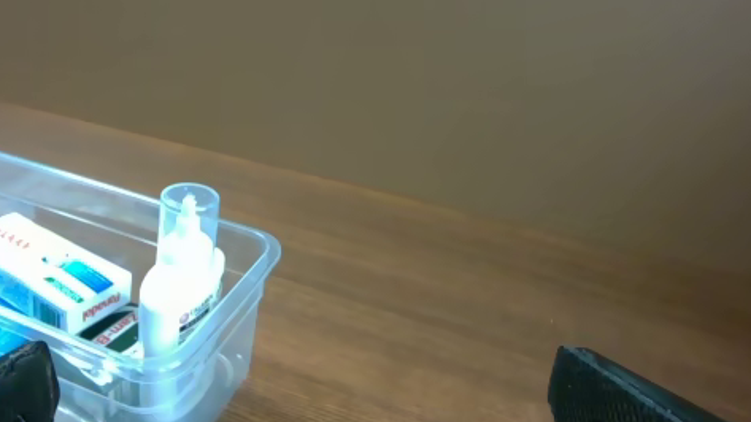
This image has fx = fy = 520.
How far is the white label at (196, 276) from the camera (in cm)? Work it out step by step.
Actual size ~ 3.7 cm
Edge pixels: (155, 266), (221, 282)
Size in pixels = sqrt((221 - 155)**2 + (282 - 266)**2) = 68 px
Distance from the camera = focal length * actual size / size in pixels = 520 * 3.7 / 68 = 28.3 cm
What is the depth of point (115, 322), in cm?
32.7
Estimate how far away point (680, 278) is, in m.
0.535
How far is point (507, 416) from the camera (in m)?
0.340
